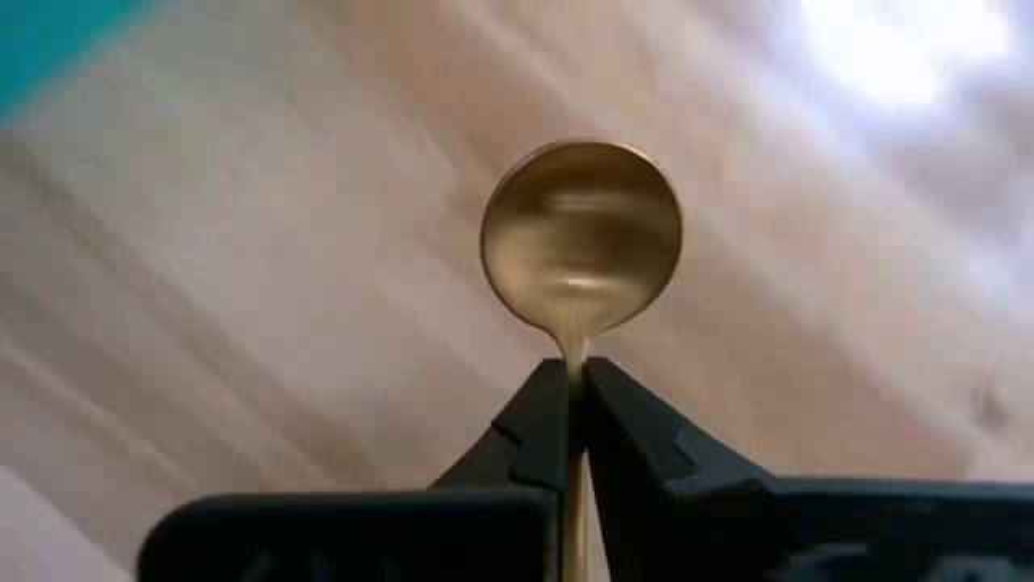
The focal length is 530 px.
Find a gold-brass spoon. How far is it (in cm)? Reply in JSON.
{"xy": [582, 235], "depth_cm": 10.7}
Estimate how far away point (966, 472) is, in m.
0.157
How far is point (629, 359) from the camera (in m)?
0.151
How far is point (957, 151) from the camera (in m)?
0.180
